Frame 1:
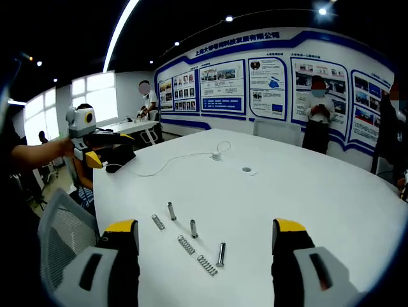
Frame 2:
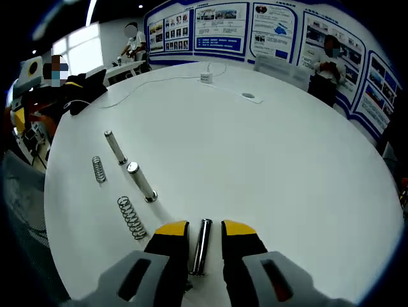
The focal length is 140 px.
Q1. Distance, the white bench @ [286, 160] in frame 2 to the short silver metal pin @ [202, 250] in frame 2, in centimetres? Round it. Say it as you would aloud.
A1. Eighteen centimetres

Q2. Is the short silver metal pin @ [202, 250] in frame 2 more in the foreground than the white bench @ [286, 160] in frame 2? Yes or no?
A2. Yes

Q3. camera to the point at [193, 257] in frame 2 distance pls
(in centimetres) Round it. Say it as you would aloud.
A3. Ten centimetres

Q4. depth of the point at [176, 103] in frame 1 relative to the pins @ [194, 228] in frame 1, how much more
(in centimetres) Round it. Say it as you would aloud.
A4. Three hundred forty centimetres

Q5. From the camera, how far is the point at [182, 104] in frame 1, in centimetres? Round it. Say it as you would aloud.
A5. Three hundred forty-seven centimetres

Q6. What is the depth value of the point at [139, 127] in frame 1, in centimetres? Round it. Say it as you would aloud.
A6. Two hundred seven centimetres

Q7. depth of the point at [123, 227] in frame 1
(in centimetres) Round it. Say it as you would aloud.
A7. Eight centimetres

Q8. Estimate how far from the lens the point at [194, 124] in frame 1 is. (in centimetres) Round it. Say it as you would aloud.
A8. Three hundred forty centimetres

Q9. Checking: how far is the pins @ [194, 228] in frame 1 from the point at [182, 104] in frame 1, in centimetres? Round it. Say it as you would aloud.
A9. Three hundred sixty-five centimetres

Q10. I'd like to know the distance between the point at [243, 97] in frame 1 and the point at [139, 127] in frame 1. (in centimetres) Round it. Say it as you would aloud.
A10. One hundred ninety-two centimetres

